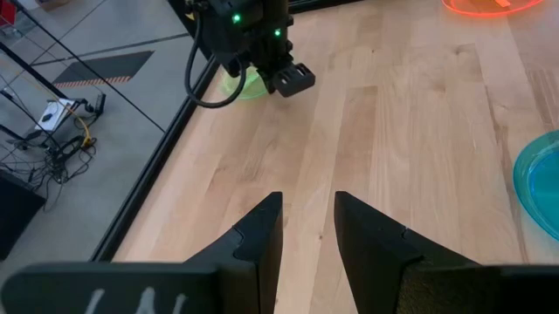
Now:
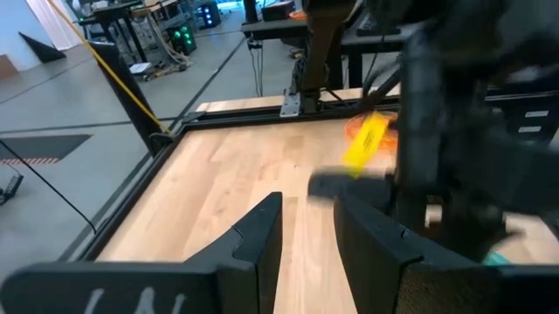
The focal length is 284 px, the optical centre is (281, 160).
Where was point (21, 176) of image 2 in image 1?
[104, 95]
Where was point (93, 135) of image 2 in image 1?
[155, 51]
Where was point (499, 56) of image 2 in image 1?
moved
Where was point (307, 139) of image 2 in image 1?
[386, 17]
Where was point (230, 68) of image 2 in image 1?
out of view
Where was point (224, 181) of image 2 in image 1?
hidden
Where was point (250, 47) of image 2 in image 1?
out of view
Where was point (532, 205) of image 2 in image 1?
moved
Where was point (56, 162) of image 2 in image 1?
[128, 80]
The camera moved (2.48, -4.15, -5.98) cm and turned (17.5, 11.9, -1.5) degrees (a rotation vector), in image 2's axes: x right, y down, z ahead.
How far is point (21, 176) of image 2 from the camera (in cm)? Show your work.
Same point in image 1: (104, 95)
Lens distortion: small
With the camera's turn undone = (104, 95) rotated by (-17.5, -11.9, 1.5) degrees = (16, 174)
Disparity in x = 16 - 21 = -5 px, too small to triangulate
Estimated depth ≈ 247.5 cm
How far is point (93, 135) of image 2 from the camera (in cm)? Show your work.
Same point in image 1: (155, 51)
Lens distortion: small
With the camera's turn undone = (155, 51) rotated by (-17.5, -11.9, 1.5) degrees = (91, 132)
Disparity in y = 132 - 135 = -3 px, too small to triangulate
Estimated depth ≈ 297.7 cm
